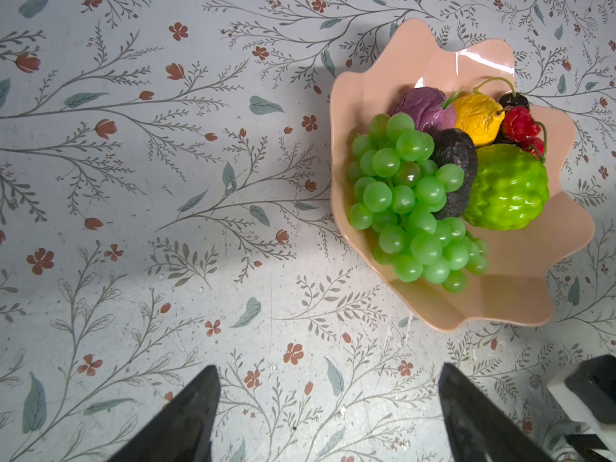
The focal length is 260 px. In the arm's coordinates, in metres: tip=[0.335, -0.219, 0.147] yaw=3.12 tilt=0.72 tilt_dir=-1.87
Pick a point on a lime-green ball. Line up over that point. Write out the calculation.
Lime-green ball: at (508, 188)
Where the gripper would land: (288, 331)
Offset right in the image ≈ 0.160 m
Offset up in the image ≈ 0.103 m
Image right, in the arm's axes = (cos(yaw), sin(yaw)) = (cos(3.12), sin(3.12)) = (-1.000, 0.022)
Image up, in the arm's axes = (-sin(yaw), cos(yaw)) = (-0.022, -1.000)
Move = offset right * image right + offset up * image up = 0.160 * (-1.000, 0.022) + 0.103 * (-0.022, -1.000) = (-0.162, -0.099) m
Target = tip + move = (0.335, -0.219) + (-0.162, -0.099) = (0.173, -0.318) m
Distance to move = sqrt((-0.162)^2 + (-0.099)^2) = 0.190 m
Lined up before moving (within 0.02 m)? 0.190 >= 0.02, so no
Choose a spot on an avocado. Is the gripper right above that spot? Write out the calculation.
Avocado: at (456, 160)
Where the gripper would land: (288, 331)
Offset right in the image ≈ 0.108 m
Offset up in the image ≈ 0.116 m
Image right, in the arm's axes = (cos(yaw), sin(yaw)) = (cos(3.12), sin(3.12)) = (-1.000, 0.022)
Image up, in the arm's axes = (-sin(yaw), cos(yaw)) = (-0.022, -1.000)
Move = offset right * image right + offset up * image up = 0.108 * (-1.000, 0.022) + 0.116 * (-0.022, -1.000) = (-0.111, -0.114) m
Target = tip + move = (0.335, -0.219) + (-0.111, -0.114) = (0.224, -0.333) m
Distance to move = sqrt((-0.111)^2 + (-0.114)^2) = 0.159 m
Lined up (within 0.02 m)? 0.159 >= 0.02, so no
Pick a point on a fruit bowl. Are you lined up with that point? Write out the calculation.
Fruit bowl: at (498, 297)
Where the gripper would land: (288, 331)
Offset right in the image ≈ 0.172 m
Offset up in the image ≈ 0.025 m
Image right, in the arm's axes = (cos(yaw), sin(yaw)) = (cos(3.12), sin(3.12)) = (-1.000, 0.022)
Image up, in the arm's axes = (-sin(yaw), cos(yaw)) = (-0.022, -1.000)
Move = offset right * image right + offset up * image up = 0.172 * (-1.000, 0.022) + 0.025 * (-0.022, -1.000) = (-0.173, -0.021) m
Target = tip + move = (0.335, -0.219) + (-0.173, -0.021) = (0.162, -0.240) m
Distance to move = sqrt((-0.173)^2 + (-0.021)^2) = 0.174 m
Lined up (within 0.02 m)? 0.174 >= 0.02, so no
